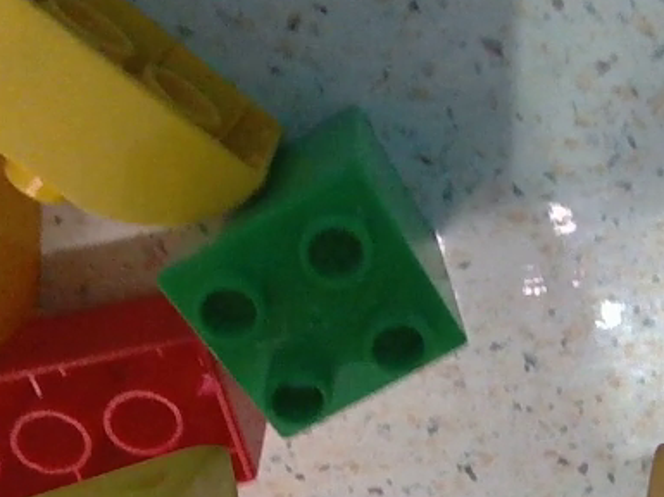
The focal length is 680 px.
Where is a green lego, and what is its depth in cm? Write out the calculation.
Pixel: (319, 299)
Edge pixels: (260, 196), (375, 391)
Apparent size = sqrt((375 - 260)^2 + (391 - 196)^2) = 226 px
Real size: about 3.2 cm
Depth = focal length * real size / apparent size = 680 * 3.2 / 226 = 9.6 cm
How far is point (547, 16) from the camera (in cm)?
11.8
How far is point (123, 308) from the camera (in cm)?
12.2
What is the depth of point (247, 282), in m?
0.09
